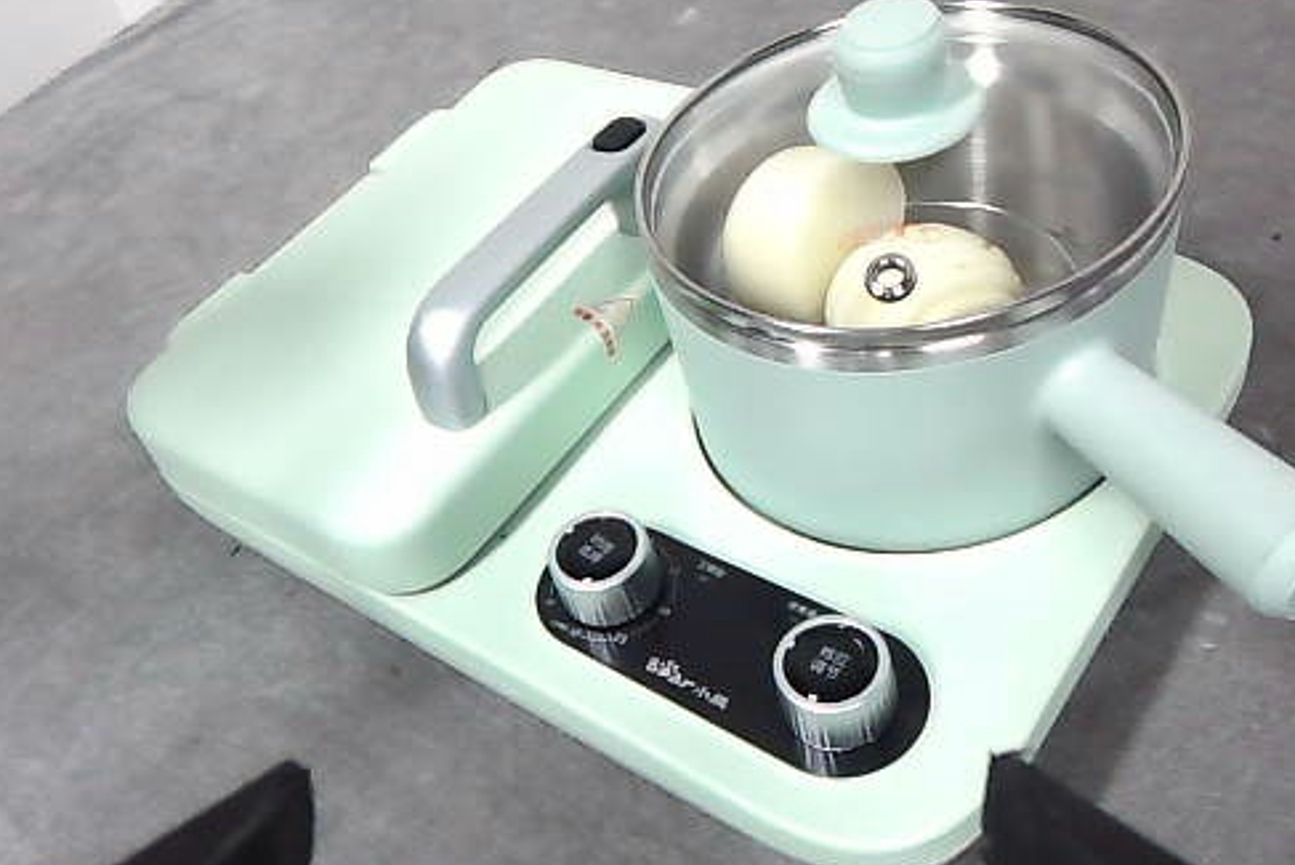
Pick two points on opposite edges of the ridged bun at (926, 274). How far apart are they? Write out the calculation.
True size ≈ 5.3 cm
Opposite edges: (833, 281), (1013, 269)
Size in the image = √((1013 − 833)² + (281 − 269)²) = 180 px
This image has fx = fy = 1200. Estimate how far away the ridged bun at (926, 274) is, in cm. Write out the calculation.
Depth = focal length × true size ÷ size in the image = 1200 × 5.3 ÷ 180 = 35.3 cm
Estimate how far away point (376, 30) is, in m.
0.802
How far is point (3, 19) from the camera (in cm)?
133.9
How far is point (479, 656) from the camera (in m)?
0.384
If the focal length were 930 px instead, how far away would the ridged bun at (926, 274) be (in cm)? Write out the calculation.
Depth = focal length × true size ÷ size in the image = 930 × 5.3 ÷ 180 = 27.4 cm
